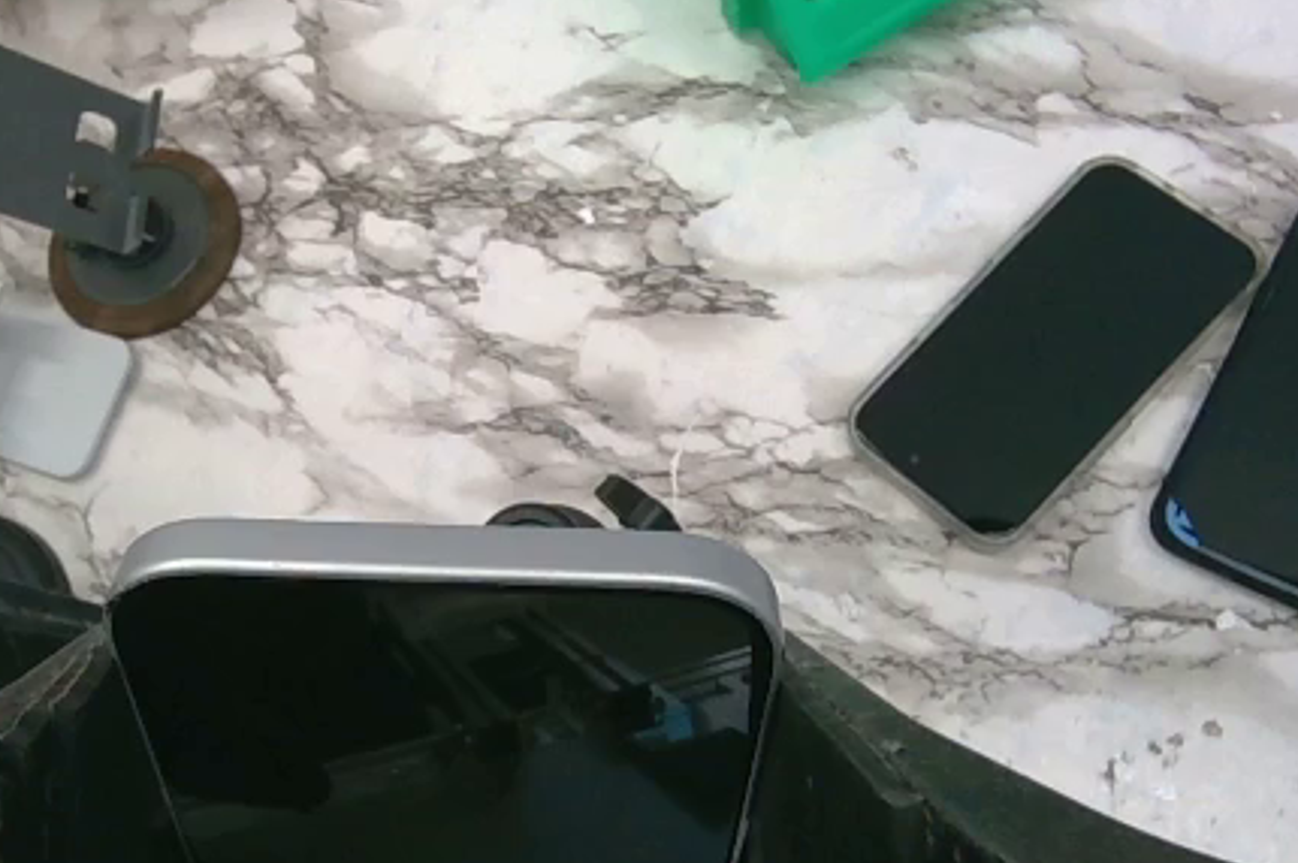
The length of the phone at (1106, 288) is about 6 in.
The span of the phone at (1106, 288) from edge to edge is 3 in.
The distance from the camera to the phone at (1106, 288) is 17 in.
